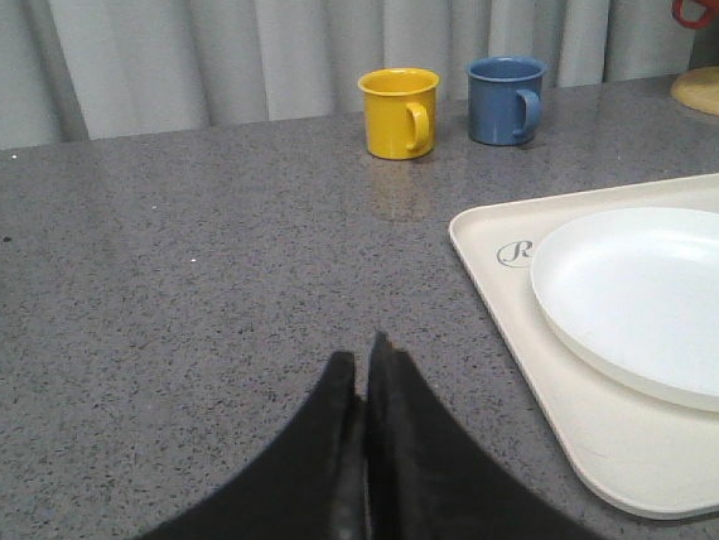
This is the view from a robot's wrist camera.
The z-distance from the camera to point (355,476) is eight centimetres.
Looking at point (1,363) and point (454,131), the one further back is point (454,131).
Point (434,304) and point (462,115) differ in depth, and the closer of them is point (434,304).
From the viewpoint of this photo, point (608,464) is twenty-nine centimetres away.
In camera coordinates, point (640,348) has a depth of thirty-four centimetres.
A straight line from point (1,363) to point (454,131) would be forty-five centimetres long.
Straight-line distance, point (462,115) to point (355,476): sixty-four centimetres.
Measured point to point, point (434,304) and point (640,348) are twelve centimetres apart.
